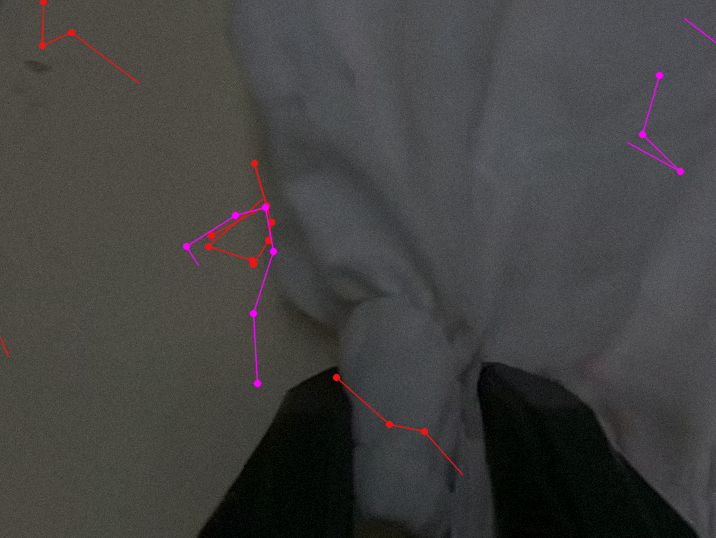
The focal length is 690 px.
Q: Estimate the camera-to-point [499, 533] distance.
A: Roughly 74 mm from the viewpoint.
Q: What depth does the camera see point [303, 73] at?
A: Roughly 110 mm.
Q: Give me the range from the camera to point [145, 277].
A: Roughly 106 mm.
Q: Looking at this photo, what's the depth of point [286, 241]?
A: It's about 101 mm away.
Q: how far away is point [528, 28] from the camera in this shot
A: Depth: 122 mm.
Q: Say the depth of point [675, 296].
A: The camera is 108 mm from point [675, 296].
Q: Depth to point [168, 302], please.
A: About 105 mm.
